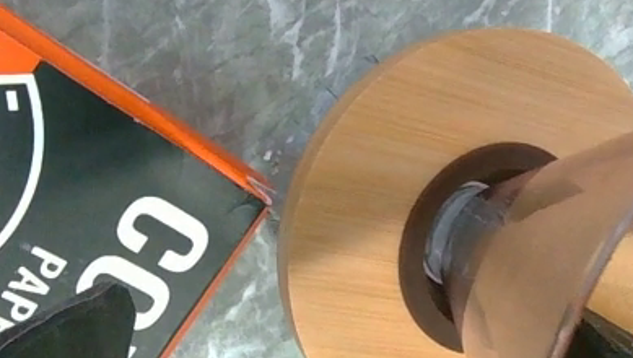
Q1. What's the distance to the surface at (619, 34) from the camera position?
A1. It's roughly 0.318m from the lens.

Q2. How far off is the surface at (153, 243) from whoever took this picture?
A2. I'd estimate 0.215m.

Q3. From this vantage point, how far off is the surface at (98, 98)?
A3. The surface at (98, 98) sits about 0.200m away.

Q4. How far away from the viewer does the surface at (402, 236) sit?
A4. It's roughly 0.181m from the lens.

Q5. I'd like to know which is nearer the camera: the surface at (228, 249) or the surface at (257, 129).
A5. The closer one is the surface at (228, 249).

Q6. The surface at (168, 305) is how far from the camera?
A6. Somewhere near 0.222m.

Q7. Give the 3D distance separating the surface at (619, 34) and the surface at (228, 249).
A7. That's roughly 0.211m.

